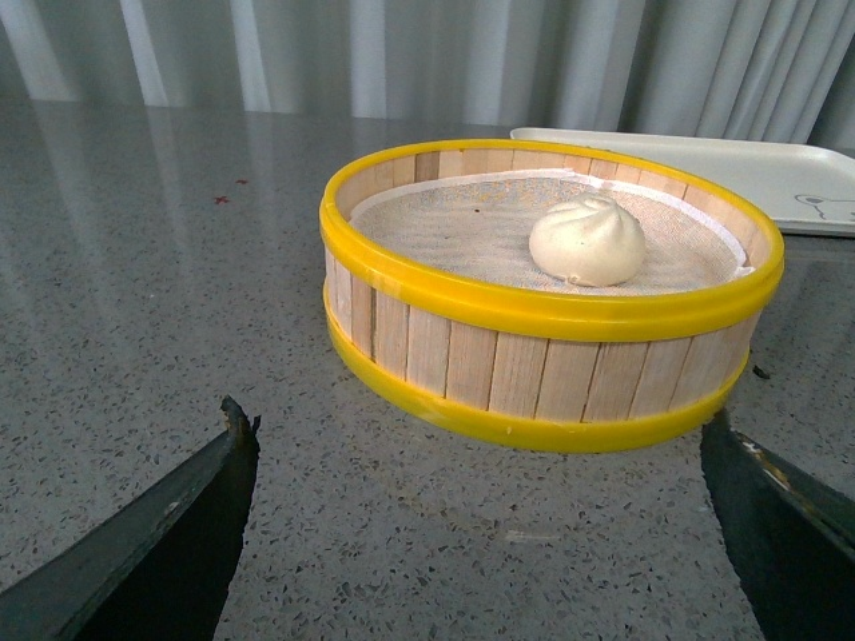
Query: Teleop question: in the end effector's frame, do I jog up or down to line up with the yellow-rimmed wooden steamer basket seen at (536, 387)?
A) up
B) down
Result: B
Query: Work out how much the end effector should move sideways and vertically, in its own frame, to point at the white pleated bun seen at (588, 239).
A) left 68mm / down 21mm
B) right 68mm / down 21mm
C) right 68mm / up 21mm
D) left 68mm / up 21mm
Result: B
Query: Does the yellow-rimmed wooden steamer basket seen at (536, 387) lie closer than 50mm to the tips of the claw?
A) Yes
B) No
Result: B
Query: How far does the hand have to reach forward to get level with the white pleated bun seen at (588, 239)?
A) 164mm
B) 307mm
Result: A
